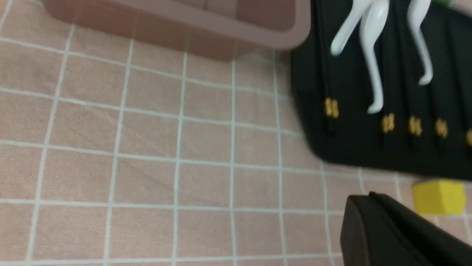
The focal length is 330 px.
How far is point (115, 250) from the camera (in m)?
0.238
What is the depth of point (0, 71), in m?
0.243
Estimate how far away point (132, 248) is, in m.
0.242
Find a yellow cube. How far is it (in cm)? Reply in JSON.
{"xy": [439, 197], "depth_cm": 33.4}
